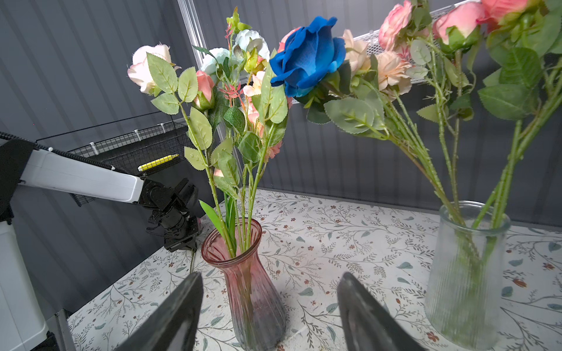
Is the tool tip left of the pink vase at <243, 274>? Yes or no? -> No.
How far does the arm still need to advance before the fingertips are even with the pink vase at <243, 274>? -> 137 mm.
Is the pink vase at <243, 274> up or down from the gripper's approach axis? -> Down.
